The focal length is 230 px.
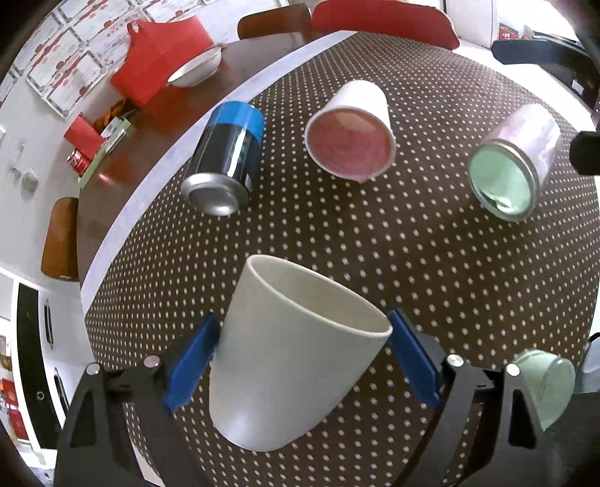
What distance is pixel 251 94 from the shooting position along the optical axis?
1.036 feet

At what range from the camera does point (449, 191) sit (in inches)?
6.73

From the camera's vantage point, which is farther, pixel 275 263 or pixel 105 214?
pixel 105 214

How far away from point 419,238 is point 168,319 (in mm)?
247

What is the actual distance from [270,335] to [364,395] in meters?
0.105

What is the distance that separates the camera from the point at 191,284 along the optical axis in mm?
209

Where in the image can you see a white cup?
(353, 131)

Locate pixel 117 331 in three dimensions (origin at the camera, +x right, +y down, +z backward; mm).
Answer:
(-247, 109, -221)

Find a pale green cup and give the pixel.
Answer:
(544,386)

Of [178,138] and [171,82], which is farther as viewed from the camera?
[171,82]

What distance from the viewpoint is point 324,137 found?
0.173 metres

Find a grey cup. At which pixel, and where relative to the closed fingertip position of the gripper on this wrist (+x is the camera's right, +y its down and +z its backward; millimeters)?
(300, 356), offset (-1, 4, 51)

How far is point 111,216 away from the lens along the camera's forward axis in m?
0.331

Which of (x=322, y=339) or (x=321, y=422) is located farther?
(x=321, y=422)

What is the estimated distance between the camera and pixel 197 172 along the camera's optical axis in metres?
0.172

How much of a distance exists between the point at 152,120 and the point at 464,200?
2.301 feet

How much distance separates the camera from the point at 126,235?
0.282 meters

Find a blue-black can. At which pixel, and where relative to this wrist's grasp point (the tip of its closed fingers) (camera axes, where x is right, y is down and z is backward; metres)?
(227, 154), offset (-0.065, -0.118, -0.051)

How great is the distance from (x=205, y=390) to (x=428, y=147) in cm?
31.3

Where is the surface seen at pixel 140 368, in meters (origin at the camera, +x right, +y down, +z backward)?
(-0.060, 0.044, -0.062)

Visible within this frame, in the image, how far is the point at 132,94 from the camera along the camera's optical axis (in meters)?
0.542

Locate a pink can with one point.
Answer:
[518,154]
